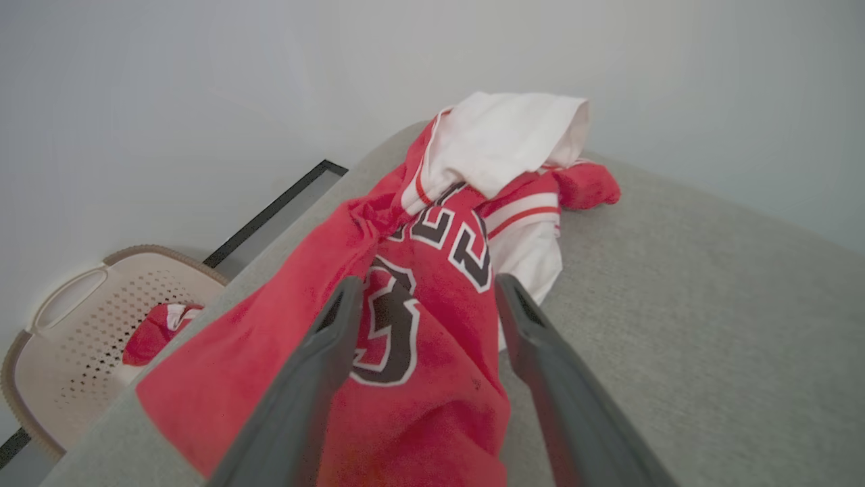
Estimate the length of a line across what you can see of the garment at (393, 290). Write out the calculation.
True size ≈ 13.0 cm
Opposite edges: (329, 218), (507, 416)
Size in the image = sqrt((507 - 329)^2 + (416 - 218)^2) = 266 px
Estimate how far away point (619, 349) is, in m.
0.175
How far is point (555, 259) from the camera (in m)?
0.197
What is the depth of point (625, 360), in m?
0.171
